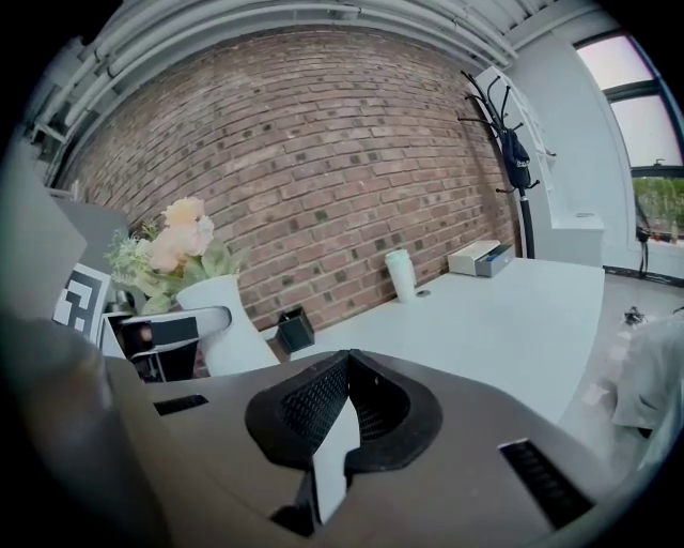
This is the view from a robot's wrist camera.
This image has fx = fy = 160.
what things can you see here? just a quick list flowers in a vase, a cup, a black holder, a small box, a coat rack, a table, a window
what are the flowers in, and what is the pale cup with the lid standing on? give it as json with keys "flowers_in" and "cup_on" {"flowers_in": "white vase", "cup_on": "white table"}
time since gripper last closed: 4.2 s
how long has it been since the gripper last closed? 4.2 s
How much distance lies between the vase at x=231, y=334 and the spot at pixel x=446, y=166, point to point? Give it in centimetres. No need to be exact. Estimated: 102 cm.
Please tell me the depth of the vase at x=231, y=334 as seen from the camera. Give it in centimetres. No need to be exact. 14 cm or so.
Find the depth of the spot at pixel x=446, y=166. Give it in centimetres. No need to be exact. 66 cm.
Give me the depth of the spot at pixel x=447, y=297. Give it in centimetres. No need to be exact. That's 52 cm.
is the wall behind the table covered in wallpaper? no, it's bare brick
